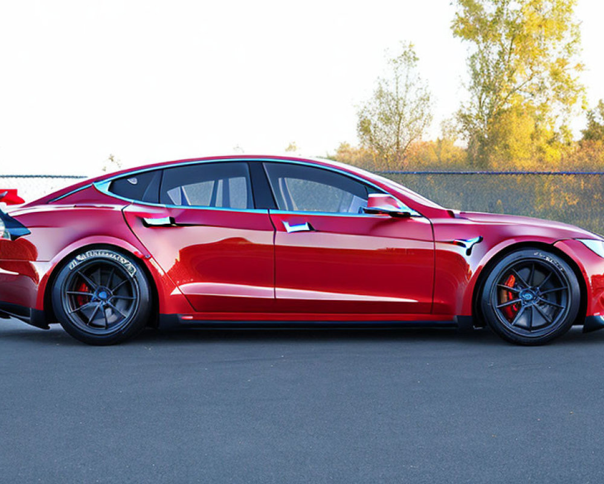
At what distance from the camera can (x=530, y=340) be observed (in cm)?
621

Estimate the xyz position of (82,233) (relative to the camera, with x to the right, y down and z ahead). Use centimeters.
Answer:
(-172, -7, 618)

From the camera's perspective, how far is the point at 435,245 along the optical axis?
6.13 m

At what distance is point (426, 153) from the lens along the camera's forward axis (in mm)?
49156

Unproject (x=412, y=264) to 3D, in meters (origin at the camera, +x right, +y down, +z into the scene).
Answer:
(0.85, 0.18, 6.12)

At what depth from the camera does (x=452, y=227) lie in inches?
244

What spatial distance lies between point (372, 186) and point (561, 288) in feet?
5.52

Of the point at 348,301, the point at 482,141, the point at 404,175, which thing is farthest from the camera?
the point at 482,141

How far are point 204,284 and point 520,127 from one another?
144 feet

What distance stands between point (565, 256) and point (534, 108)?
1830 inches

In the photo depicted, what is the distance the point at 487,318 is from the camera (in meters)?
6.16

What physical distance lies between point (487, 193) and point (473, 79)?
107 feet

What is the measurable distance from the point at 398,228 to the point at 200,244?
1.54 meters

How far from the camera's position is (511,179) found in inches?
655

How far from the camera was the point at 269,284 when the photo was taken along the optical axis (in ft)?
20.1

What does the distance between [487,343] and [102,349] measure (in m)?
3.04

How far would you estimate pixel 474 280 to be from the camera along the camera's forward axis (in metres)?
6.16

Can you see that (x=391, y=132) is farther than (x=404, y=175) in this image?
Yes

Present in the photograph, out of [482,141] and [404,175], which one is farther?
[482,141]

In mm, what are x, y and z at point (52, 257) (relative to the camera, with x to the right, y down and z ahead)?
(-1950, 121, 6184)

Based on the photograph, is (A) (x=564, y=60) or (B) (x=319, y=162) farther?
(A) (x=564, y=60)

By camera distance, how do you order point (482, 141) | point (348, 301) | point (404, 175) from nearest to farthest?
point (348, 301)
point (404, 175)
point (482, 141)

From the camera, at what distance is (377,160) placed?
48.0 meters
